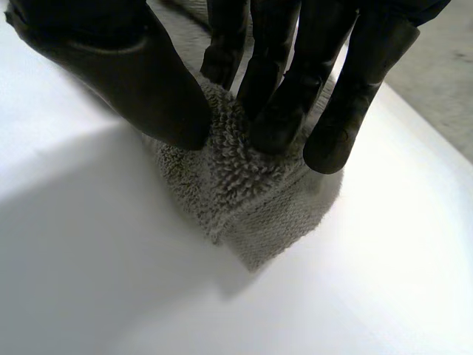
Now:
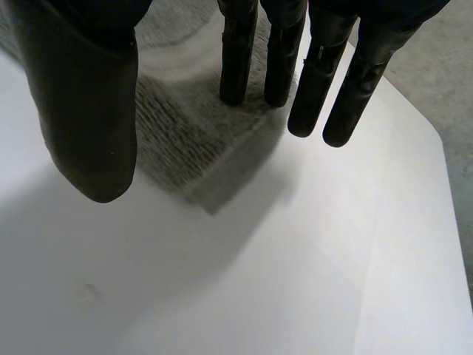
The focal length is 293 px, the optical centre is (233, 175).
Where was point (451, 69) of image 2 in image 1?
out of view
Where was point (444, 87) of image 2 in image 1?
out of view
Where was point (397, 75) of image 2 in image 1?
[449, 127]
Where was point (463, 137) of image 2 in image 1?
out of view
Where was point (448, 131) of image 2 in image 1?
out of view
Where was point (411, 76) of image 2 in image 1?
[465, 129]
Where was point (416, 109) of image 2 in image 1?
[472, 165]
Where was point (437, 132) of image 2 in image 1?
out of view
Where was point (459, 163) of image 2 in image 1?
out of view
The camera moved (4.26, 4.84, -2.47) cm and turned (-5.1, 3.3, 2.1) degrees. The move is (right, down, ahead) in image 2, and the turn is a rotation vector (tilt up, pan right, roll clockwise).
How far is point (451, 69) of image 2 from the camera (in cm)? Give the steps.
In image 1: out of view, so can't triangulate
Estimated depth: about 54.0 cm
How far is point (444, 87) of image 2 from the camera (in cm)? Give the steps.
In image 1: out of view, so can't triangulate
Estimated depth: about 55.9 cm
